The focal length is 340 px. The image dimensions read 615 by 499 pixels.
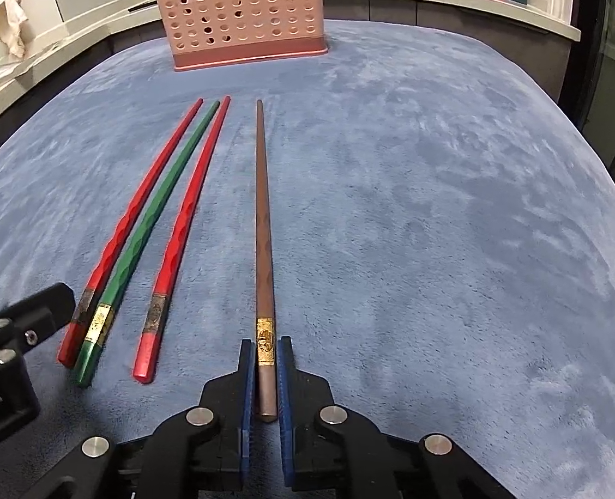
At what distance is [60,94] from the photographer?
1.268 feet

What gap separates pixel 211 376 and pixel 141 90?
33.6cm

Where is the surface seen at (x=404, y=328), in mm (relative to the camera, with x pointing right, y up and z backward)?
(40, -31, -131)

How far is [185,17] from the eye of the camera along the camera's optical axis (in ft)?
0.968

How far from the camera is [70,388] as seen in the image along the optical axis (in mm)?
112

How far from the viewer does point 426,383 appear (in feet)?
0.380

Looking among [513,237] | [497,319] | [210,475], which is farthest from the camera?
[513,237]

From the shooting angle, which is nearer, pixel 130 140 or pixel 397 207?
pixel 397 207

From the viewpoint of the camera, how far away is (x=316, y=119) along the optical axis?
237mm

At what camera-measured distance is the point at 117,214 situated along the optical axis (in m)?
0.181

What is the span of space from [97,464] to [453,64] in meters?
0.444

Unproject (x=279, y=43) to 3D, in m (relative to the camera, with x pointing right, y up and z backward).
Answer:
(-0.025, 0.235, -0.333)

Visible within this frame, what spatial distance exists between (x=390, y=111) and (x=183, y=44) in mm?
262

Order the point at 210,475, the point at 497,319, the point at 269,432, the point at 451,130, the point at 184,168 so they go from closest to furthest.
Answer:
the point at 210,475 → the point at 269,432 → the point at 497,319 → the point at 184,168 → the point at 451,130

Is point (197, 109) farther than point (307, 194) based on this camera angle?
Yes

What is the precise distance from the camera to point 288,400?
8.3 centimetres

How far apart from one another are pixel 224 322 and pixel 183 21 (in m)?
0.348

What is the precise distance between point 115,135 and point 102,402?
231 mm

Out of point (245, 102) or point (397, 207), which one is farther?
point (245, 102)

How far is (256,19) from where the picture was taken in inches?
12.00

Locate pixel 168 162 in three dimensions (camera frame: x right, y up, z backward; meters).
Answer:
(-0.093, 0.061, -0.211)

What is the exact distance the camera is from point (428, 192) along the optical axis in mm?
182

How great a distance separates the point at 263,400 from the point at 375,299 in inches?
2.45
